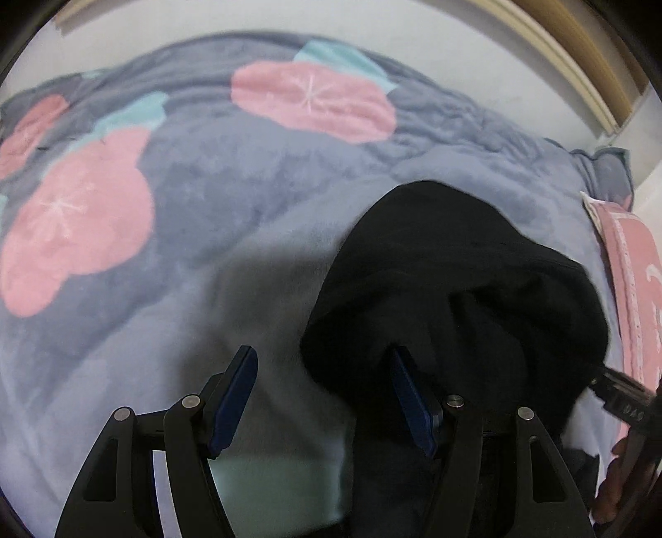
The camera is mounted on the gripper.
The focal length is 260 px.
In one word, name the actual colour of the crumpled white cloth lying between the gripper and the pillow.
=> Black
What is the depth value of the plush grey-blue blanket at (232, 174)? A rough figure will do.
=> Approx. 19 cm
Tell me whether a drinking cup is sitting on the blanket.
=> No, there is no cup on the blanket.
Can you measure the plush grey-blue blanket at (232, 174) to the point at (316, 141)? A rough figure will do.
=> Approx. 9 cm
For the log: distance between the point at (206, 126) and the point at (264, 227)? A rough figure will do.
=> Approx. 13 cm
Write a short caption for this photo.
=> Gripper above dark cloth on a patterned blanket
